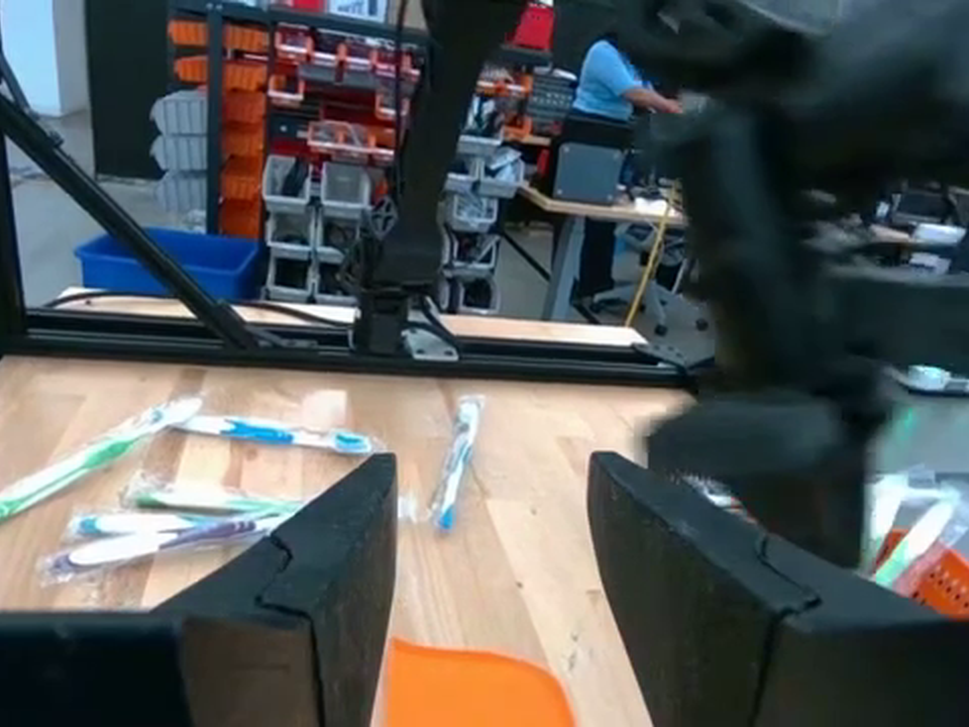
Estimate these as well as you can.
Assuming grippers parked at each side edge of the image and the closer one picks things up, will the right gripper pick up the toothbrush at pixel (49, 481)?
no

For an observer opposite the camera and looking at it, does the toothbrush at pixel (49, 481) appear to the right of the orange accent at pixel (453, 687)?
yes

